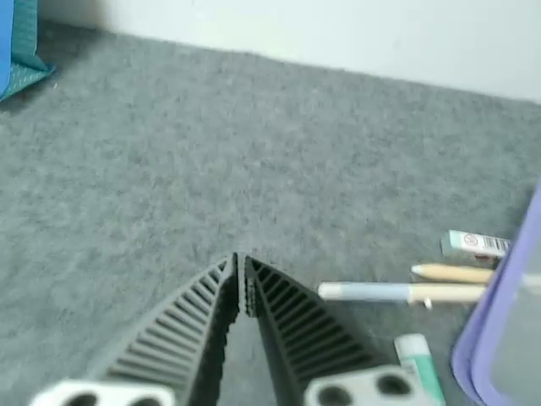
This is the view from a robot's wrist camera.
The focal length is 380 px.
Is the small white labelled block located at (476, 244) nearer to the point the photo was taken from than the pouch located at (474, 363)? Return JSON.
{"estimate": false}
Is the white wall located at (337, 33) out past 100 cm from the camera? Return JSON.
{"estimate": false}
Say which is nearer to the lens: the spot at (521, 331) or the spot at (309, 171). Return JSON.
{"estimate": "spot at (521, 331)"}
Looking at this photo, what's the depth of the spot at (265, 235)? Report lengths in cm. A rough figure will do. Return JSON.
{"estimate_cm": 29}
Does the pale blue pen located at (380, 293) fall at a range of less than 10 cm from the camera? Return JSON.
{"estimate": false}
